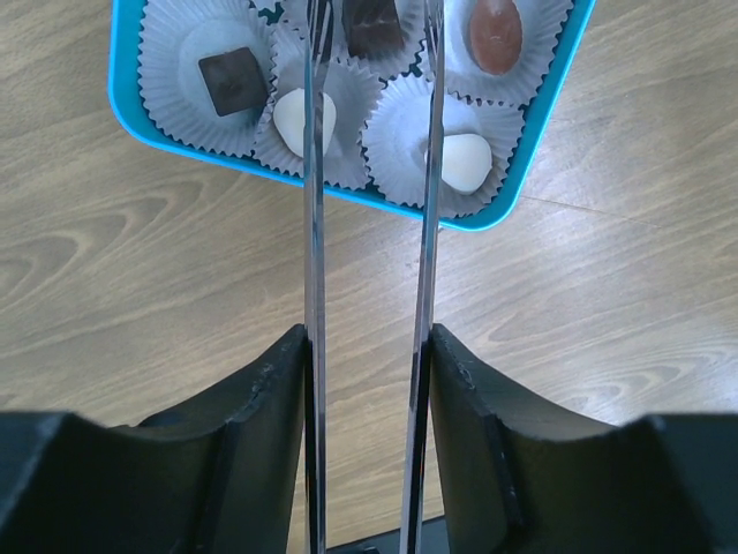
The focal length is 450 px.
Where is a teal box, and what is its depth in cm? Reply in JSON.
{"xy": [127, 103], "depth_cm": 20.0}
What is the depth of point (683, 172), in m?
0.263
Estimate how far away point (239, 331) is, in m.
0.295
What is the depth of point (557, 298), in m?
0.290
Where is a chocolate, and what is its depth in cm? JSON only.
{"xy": [232, 74], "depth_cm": 22.1}
